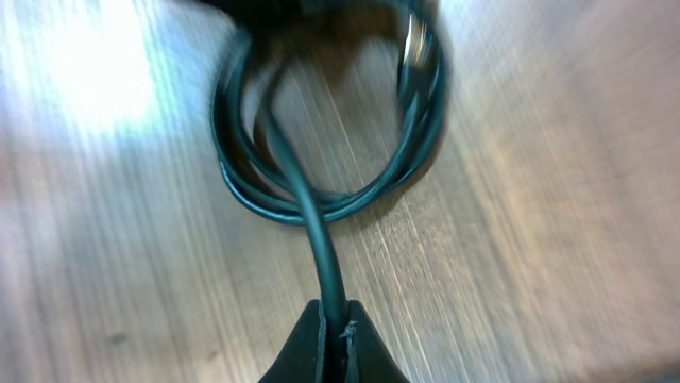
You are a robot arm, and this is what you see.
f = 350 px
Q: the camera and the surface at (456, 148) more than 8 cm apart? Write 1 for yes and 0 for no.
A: 1
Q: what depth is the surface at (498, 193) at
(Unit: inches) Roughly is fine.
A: Maybe 6 in.
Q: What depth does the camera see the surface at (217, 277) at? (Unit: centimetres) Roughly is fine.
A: Around 17 cm.
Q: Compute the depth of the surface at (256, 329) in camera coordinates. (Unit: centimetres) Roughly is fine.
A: The surface at (256, 329) sits about 16 cm away.
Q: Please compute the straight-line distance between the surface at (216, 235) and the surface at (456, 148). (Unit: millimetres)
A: That's roughly 118 mm.
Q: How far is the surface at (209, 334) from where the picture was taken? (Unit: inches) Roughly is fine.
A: Close to 6 in.
